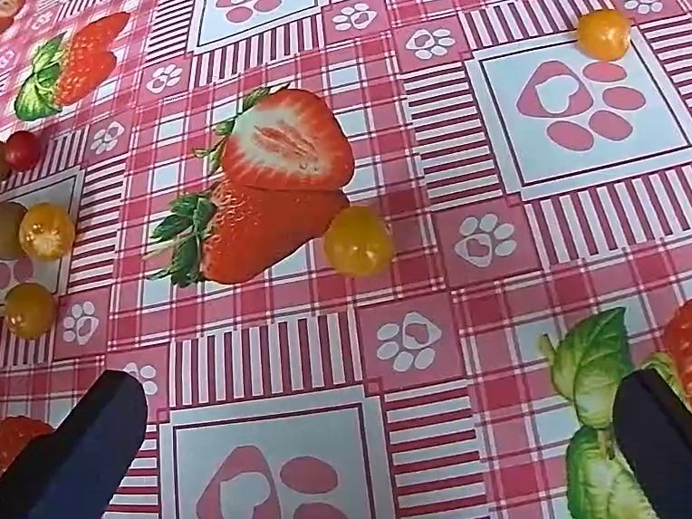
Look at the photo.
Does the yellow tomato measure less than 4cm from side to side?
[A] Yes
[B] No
A

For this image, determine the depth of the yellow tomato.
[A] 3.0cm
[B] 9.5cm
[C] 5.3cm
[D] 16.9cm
D

